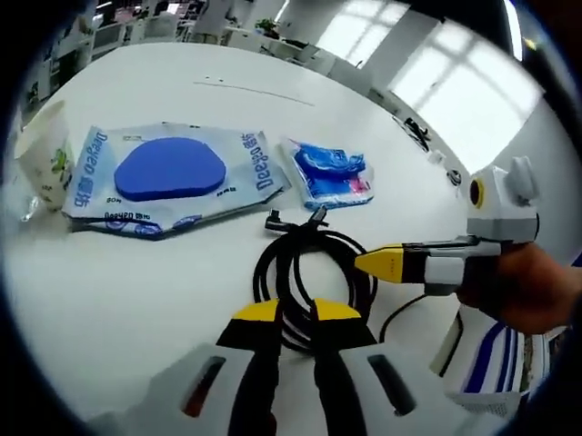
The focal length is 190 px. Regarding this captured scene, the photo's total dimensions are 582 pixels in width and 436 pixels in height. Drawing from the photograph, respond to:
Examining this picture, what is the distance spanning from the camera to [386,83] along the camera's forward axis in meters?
2.144

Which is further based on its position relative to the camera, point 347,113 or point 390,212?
point 347,113

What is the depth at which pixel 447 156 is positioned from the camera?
5.500 feet

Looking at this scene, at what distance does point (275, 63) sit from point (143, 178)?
2.662 feet

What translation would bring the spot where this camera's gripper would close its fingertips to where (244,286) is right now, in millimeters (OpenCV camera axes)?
(-36, 2, 8)

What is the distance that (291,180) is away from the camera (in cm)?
22.0

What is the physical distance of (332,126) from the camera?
1.278 feet

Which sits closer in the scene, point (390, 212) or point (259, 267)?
point (259, 267)

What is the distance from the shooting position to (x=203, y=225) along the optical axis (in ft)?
0.469

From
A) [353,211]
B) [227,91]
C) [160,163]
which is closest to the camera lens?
[160,163]

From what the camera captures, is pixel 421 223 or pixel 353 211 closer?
pixel 353 211

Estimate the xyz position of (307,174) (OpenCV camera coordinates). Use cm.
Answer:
(1.3, -4.8, 21.6)

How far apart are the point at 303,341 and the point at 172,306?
98mm

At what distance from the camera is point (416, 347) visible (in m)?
0.163

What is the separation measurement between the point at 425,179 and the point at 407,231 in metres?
0.415

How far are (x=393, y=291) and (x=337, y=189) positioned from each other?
0.148m

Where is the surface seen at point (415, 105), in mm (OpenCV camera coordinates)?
(1598, -1494, 1898)

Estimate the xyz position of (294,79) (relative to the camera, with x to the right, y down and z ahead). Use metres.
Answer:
(-0.008, -0.472, 0.537)

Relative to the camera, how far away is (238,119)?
0.249 m

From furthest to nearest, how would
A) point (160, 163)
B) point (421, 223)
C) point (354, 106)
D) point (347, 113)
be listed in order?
point (354, 106), point (347, 113), point (421, 223), point (160, 163)

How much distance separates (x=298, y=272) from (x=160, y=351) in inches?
4.89

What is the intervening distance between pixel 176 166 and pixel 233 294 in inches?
4.74

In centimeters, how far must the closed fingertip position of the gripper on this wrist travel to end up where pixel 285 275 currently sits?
1.9

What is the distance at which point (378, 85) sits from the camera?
89.29 inches

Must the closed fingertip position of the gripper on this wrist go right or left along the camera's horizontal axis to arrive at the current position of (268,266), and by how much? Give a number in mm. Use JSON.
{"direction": "left", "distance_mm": 19}

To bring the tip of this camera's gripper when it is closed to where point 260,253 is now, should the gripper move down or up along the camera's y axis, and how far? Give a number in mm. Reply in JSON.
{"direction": "up", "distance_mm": 20}

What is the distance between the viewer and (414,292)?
8.43 inches
